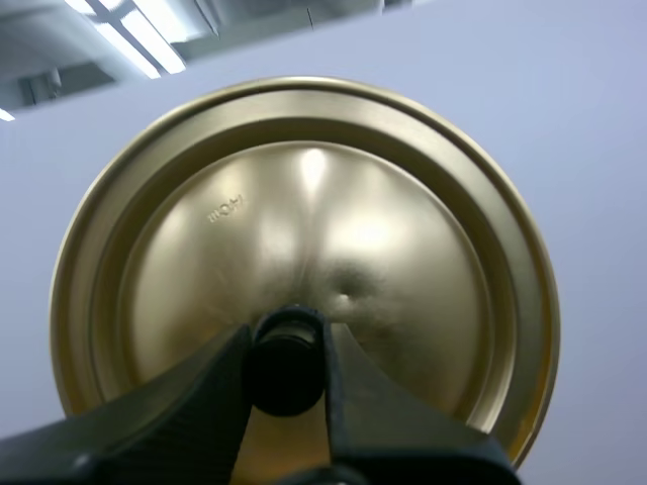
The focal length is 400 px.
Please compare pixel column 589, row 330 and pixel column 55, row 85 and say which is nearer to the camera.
Pixel column 589, row 330

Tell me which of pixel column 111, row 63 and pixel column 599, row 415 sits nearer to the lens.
Pixel column 599, row 415

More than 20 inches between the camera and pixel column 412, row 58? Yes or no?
No

